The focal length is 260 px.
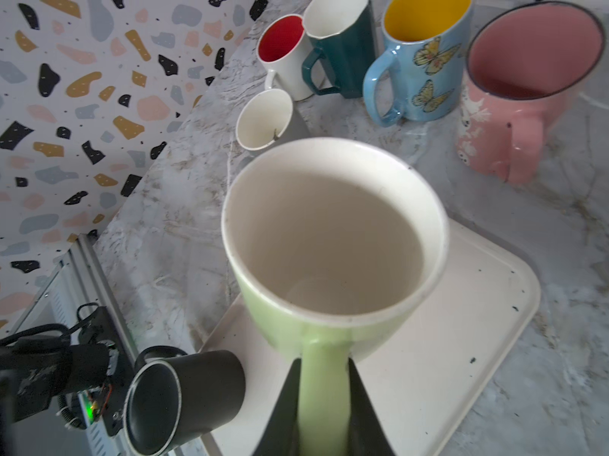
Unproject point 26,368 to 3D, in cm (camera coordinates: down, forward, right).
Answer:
(16.0, 34.0, -33.6)

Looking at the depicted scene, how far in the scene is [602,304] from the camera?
0.678 feet

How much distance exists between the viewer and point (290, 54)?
14.28 inches

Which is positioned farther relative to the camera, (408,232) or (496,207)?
(496,207)

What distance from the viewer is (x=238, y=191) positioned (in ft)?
0.329

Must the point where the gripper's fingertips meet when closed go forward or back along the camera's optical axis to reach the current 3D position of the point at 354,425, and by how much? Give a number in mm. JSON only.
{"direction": "back", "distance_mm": 32}

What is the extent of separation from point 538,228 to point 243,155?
425 mm

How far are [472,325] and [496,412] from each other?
0.226 feet

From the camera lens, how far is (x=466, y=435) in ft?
0.736

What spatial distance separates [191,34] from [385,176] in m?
0.649

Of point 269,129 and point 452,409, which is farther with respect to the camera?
point 269,129

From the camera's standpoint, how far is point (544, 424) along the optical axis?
20.3cm

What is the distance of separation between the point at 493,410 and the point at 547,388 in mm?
48

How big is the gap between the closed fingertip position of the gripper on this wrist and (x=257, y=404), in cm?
27.8

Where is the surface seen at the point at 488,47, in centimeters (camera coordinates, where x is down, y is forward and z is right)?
(-14.6, 20.8, 15.9)

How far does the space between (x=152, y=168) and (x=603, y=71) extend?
72.6cm

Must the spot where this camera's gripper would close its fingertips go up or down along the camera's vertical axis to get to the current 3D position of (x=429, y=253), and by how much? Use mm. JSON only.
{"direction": "up", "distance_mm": 41}

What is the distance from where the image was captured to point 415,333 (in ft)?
0.864

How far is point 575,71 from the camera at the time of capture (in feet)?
0.582

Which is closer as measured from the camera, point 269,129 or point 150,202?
point 269,129

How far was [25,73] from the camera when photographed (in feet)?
1.501

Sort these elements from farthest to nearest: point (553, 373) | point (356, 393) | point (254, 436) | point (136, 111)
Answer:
1. point (136, 111)
2. point (254, 436)
3. point (553, 373)
4. point (356, 393)

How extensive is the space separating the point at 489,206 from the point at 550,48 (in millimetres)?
137

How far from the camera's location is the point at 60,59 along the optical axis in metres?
0.473

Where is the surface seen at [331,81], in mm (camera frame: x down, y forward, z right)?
(-197, 363, 40)

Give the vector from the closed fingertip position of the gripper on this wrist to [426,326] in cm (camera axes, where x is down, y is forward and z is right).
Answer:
(4.7, 16.6, 12.2)

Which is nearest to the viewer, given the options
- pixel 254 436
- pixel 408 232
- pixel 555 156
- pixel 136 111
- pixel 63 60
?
pixel 408 232
